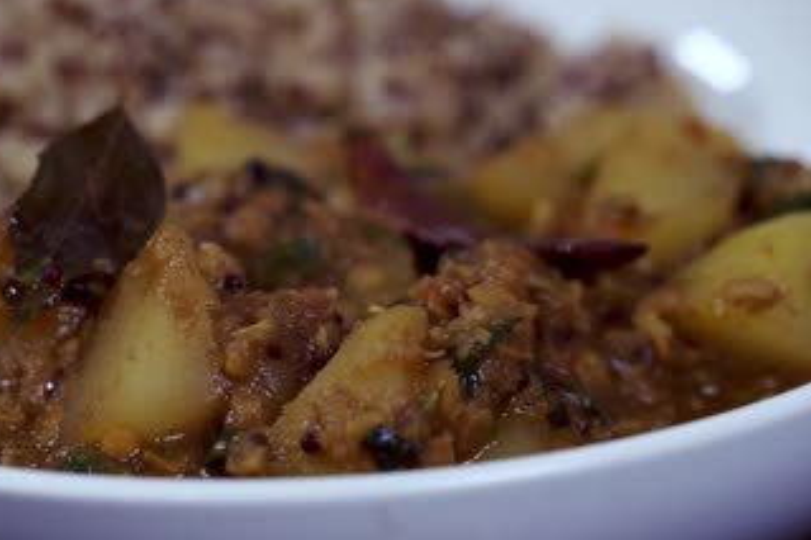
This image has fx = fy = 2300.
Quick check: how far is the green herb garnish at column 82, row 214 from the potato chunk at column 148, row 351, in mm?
29
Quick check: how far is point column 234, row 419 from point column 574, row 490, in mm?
59
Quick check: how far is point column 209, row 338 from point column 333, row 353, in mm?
20
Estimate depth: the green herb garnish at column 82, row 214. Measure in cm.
37.4
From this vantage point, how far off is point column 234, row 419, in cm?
35.5
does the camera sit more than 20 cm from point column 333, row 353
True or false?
True
